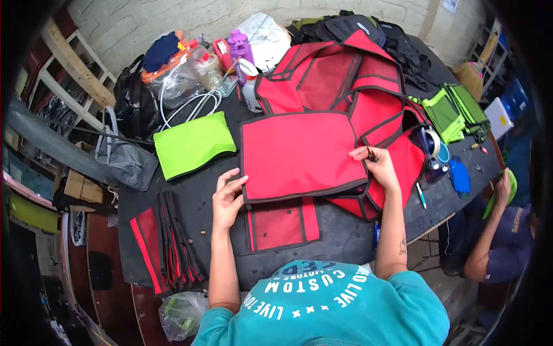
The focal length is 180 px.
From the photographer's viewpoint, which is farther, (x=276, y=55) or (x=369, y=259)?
(x=276, y=55)

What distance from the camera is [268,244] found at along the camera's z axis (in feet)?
1.42

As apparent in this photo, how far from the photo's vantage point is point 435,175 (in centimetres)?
35.7

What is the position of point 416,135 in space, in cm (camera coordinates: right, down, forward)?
(45.1, -11.4, 41.4)

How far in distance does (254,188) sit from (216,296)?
26.9 cm

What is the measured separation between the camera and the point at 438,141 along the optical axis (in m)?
0.35

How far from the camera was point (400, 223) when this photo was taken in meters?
0.31

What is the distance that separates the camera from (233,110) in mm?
605

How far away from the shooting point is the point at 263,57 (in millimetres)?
614

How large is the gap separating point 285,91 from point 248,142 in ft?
0.69

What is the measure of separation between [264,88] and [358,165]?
13.48 inches

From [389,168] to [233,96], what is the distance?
0.58m

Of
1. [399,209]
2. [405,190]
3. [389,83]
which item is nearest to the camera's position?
[399,209]

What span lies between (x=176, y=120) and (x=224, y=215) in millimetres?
497

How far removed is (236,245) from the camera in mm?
430

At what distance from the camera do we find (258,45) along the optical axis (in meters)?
0.61

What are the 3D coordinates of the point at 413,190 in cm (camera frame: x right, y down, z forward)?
(45.2, 5.8, 43.4)

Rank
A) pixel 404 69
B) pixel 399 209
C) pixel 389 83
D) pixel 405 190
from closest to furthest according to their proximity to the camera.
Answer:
pixel 399 209 < pixel 389 83 < pixel 405 190 < pixel 404 69

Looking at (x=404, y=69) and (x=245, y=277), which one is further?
(x=404, y=69)

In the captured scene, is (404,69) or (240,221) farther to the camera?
(404,69)

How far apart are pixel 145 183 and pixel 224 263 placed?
16.08 inches

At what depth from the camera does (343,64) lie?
0.44m

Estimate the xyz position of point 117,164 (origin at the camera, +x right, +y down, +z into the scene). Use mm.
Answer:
(-482, -24, 393)
